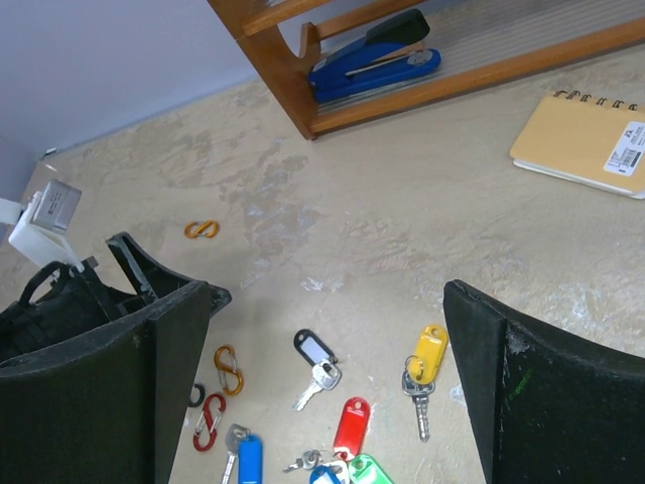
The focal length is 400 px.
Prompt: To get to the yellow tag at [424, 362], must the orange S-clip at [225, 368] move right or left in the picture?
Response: Right.

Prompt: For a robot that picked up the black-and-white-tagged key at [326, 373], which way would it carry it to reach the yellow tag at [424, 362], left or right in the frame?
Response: Right.

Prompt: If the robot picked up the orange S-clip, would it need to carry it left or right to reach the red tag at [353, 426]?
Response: Right.

